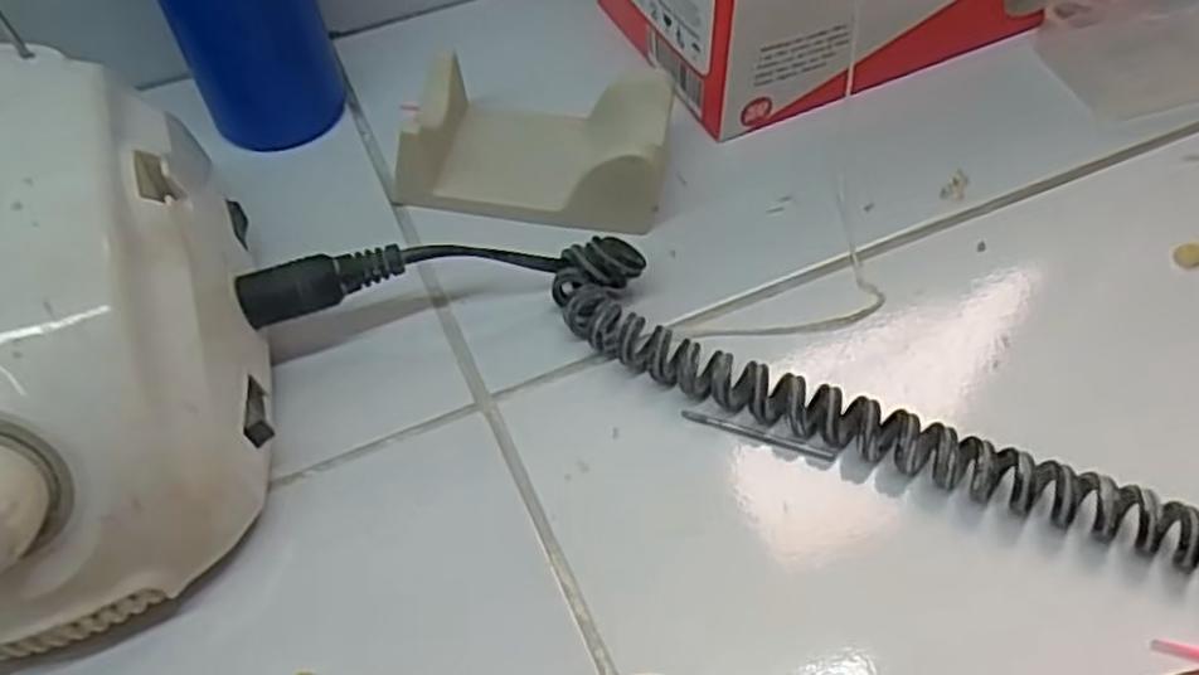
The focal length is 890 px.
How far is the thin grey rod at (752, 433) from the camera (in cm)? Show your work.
Endpoints: (685, 409), (837, 456)
True size ~ 4.5 cm
Size in the image = sqrt((837 - 685)**2 + (456 - 409)**2) = 159 px
Distance = focal length * true size / size in the image = 890 * 4.5 / 159 = 25.2 cm
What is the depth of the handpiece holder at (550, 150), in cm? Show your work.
Endpoints: (400, 130), (668, 154)
True size ~ 9.2 cm
Size in the image = sqrt((668 - 400)**2 + (154 - 130)**2) = 269 px
Distance = focal length * true size / size in the image = 890 * 9.2 / 269 = 30.4 cm
